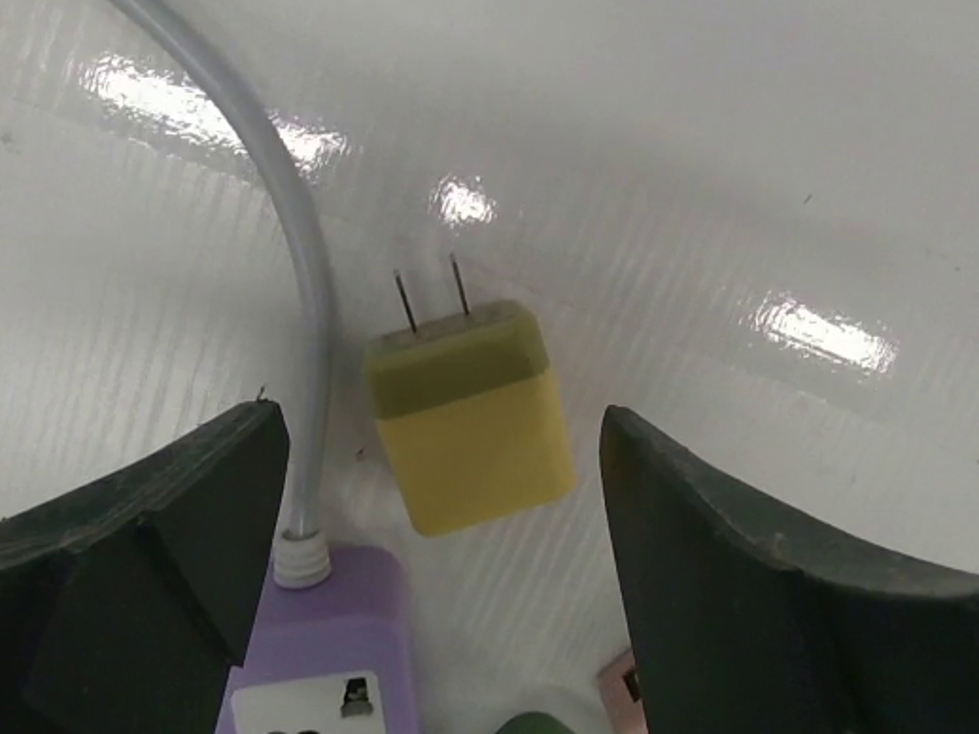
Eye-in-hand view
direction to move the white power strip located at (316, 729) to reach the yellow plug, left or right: right
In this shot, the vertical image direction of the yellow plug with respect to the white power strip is up.
